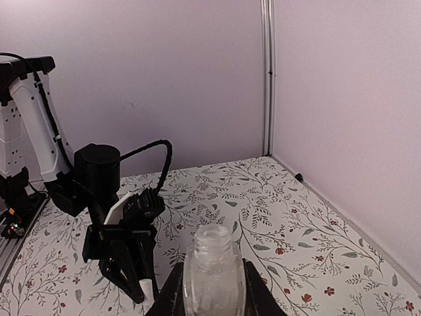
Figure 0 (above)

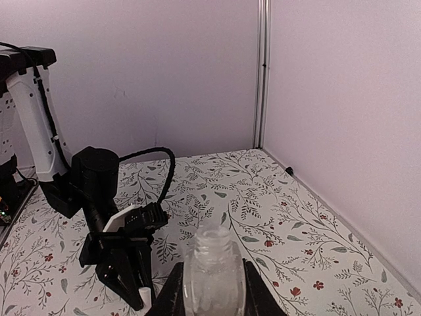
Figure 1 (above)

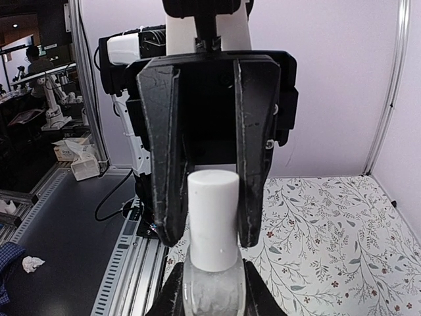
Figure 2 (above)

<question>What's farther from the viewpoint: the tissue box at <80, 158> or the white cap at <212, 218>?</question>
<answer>the tissue box</answer>
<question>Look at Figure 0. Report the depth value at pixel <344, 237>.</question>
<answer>about 0.366 metres</answer>
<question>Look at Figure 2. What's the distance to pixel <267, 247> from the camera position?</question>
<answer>about 0.496 metres</answer>
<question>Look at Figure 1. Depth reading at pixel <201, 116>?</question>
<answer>about 0.713 metres</answer>
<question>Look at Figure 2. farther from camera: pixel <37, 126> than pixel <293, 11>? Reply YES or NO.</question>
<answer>YES</answer>
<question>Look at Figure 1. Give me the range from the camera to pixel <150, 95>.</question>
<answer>about 0.643 metres</answer>
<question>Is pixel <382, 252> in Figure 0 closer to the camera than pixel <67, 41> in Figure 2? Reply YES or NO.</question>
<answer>YES</answer>
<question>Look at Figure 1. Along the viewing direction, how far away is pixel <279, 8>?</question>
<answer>about 0.548 metres</answer>
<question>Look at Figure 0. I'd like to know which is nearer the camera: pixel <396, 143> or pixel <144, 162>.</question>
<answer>pixel <396, 143></answer>
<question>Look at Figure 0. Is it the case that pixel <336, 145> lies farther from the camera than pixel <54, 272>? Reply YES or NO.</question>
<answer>YES</answer>
